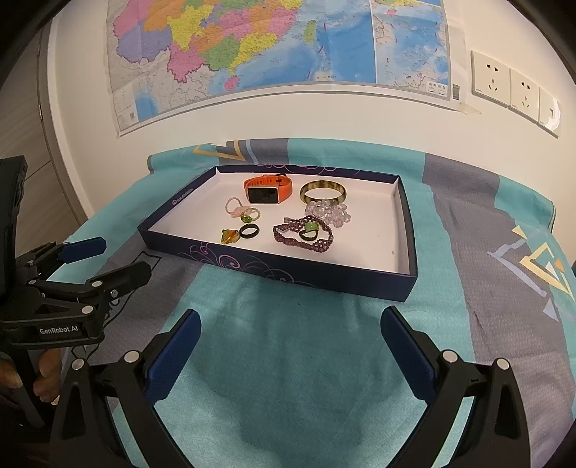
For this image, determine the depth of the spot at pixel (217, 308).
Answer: 0.174 metres
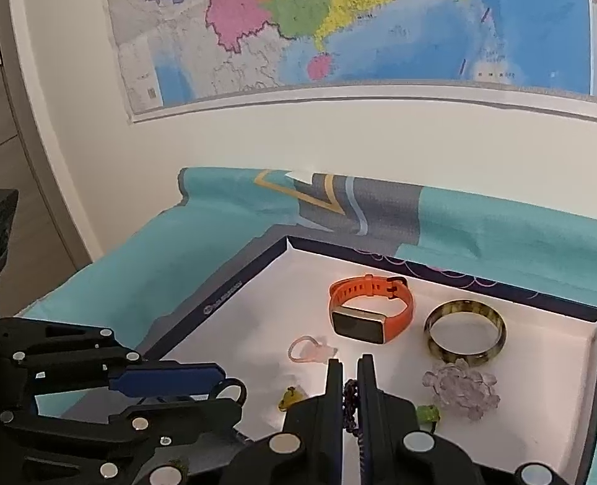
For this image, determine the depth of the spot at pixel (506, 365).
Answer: 0.222 metres
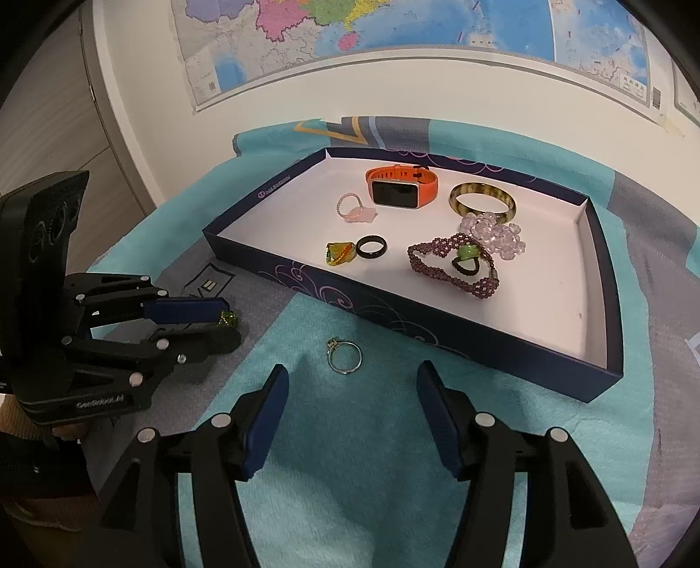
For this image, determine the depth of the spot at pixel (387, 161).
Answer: 0.261 metres
